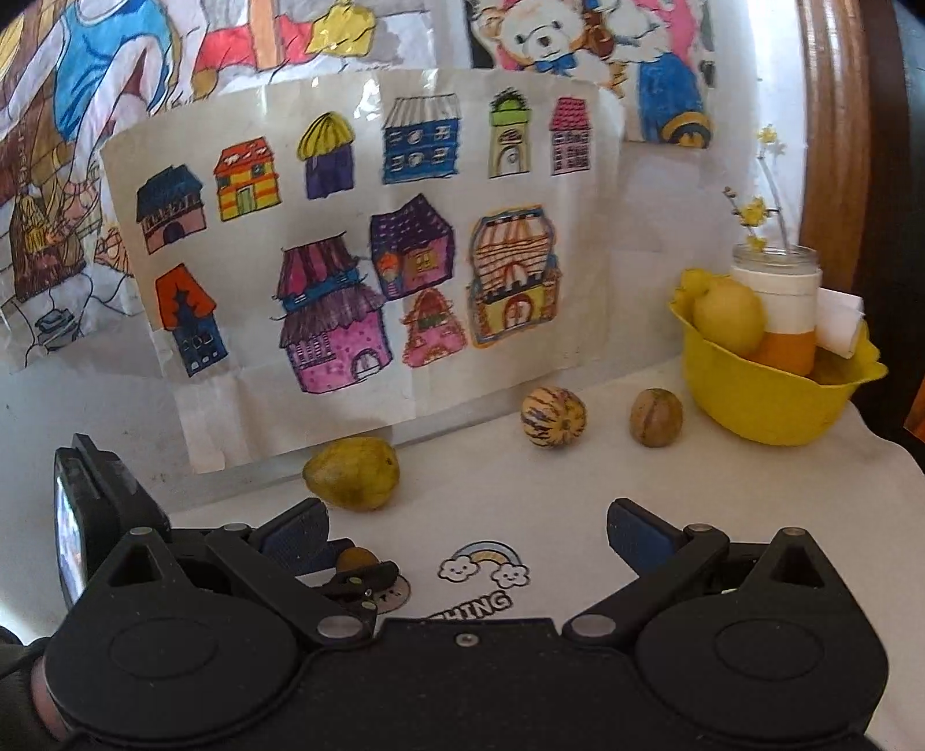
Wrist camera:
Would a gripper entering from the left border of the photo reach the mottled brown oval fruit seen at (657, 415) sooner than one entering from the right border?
no

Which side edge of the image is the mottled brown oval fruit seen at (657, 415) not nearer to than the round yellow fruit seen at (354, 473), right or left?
left

